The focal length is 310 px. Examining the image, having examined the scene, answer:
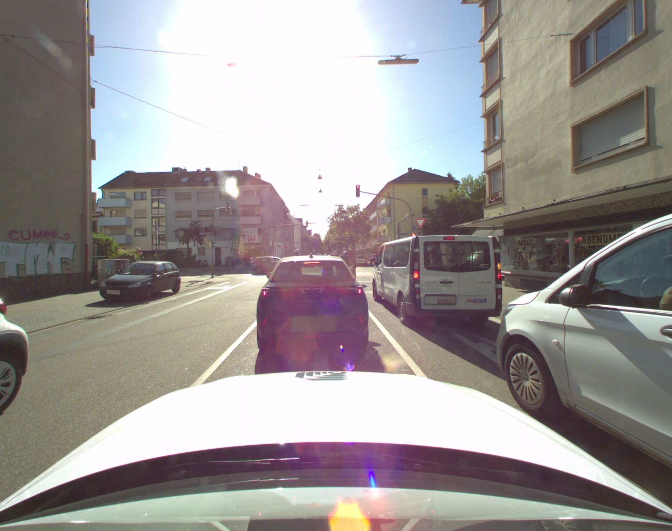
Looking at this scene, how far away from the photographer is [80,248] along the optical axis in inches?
528

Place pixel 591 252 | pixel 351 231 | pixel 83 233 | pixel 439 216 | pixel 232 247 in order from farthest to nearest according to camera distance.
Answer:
1. pixel 351 231
2. pixel 232 247
3. pixel 439 216
4. pixel 83 233
5. pixel 591 252

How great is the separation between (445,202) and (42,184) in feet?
137

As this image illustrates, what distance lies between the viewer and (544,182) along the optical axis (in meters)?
11.8

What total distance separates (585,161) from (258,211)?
137 feet

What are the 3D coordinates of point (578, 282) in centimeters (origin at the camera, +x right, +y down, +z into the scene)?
(199, 14, 272)

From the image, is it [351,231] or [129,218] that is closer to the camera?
[129,218]

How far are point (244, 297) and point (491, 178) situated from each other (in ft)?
42.4

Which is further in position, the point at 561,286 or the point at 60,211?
the point at 60,211

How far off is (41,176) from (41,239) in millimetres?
2433

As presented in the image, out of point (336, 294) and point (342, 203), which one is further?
point (342, 203)

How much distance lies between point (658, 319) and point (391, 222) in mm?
46473

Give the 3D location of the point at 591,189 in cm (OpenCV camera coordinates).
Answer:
(766, -229, 982)

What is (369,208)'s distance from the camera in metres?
69.8

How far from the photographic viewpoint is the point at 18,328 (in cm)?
320

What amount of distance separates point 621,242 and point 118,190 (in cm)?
5690

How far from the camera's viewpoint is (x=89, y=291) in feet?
45.4

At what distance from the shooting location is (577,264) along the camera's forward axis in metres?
2.72

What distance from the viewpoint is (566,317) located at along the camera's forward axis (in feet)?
8.93

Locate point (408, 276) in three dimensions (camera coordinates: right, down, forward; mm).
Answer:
(1479, 218, 6644)

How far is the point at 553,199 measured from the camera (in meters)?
10.7

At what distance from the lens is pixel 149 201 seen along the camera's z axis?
45558 mm

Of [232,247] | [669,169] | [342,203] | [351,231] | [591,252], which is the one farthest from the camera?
[351,231]
